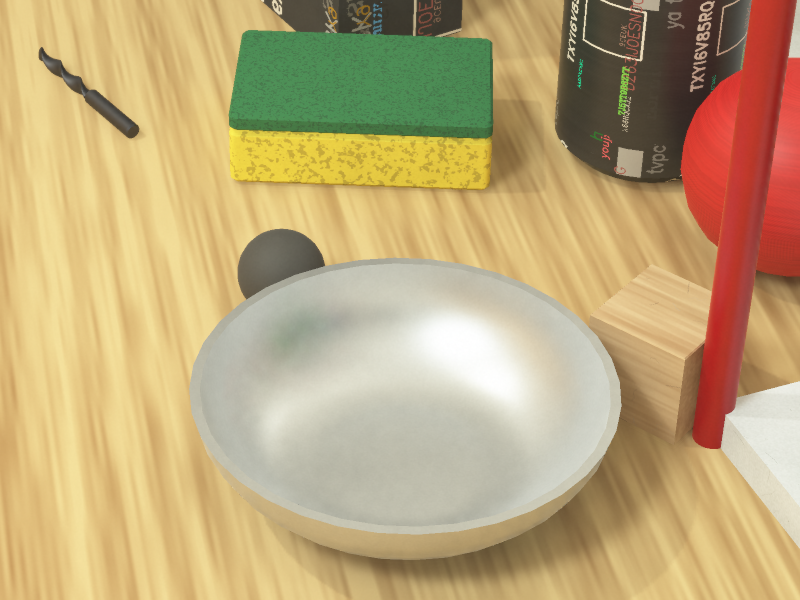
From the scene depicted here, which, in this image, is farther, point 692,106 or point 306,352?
point 692,106

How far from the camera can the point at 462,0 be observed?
833 millimetres

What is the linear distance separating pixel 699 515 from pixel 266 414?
12.9cm

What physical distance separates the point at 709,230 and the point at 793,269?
29mm

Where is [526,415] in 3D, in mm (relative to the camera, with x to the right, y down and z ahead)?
(37, 34, 651)

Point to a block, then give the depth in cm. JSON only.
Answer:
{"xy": [656, 349], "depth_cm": 63.9}

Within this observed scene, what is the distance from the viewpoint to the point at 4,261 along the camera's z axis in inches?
28.30

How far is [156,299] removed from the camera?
0.705 metres

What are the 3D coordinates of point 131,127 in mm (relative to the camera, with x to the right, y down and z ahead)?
(-94, -61, 775)

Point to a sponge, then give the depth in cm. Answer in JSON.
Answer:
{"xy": [362, 110], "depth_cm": 74.5}

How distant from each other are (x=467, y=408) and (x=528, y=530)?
0.167 feet

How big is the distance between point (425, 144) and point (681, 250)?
0.093 m

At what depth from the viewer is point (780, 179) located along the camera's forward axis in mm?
680

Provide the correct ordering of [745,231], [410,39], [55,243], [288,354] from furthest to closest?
[410,39], [55,243], [288,354], [745,231]

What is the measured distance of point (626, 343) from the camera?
646 millimetres

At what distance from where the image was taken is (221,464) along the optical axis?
1.948 feet

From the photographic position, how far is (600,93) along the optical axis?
2.436ft

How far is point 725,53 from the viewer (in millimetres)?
734

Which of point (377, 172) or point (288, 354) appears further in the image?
point (377, 172)
